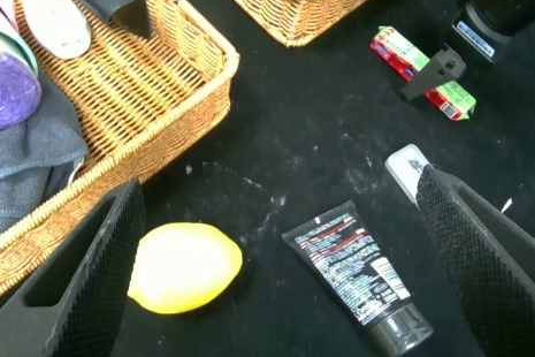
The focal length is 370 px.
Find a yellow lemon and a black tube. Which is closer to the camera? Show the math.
Yellow lemon: at (190, 257), depth ~ 26.2 cm
Black tube: at (333, 243), depth ~ 32.0 cm
Compare the depths: 26.2 < 32.0
Closer: yellow lemon
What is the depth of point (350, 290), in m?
0.29
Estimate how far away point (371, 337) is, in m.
0.29
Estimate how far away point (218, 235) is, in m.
0.28
